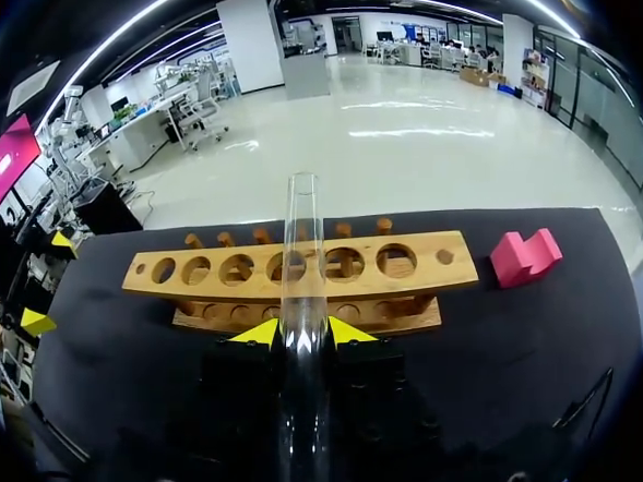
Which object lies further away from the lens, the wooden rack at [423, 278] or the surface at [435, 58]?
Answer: The surface at [435, 58].
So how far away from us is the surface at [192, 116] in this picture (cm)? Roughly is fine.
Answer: Roughly 227 cm.
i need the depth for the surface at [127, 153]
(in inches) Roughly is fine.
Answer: Roughly 90 in.
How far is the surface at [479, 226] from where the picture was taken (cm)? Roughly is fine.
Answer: Roughly 23 cm.
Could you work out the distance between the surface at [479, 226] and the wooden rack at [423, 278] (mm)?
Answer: Roughly 183 mm.
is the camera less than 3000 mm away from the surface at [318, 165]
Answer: Yes.
